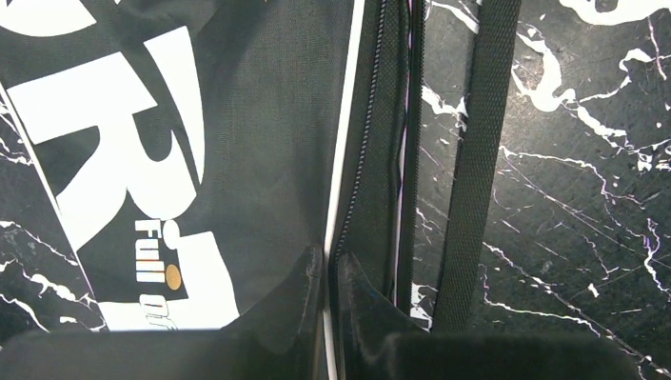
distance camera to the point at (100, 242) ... 0.24 meters
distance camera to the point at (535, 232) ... 0.21 meters
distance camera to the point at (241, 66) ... 0.20 meters
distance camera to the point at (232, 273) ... 0.23 meters
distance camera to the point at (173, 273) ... 0.23 meters
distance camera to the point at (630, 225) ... 0.20 meters
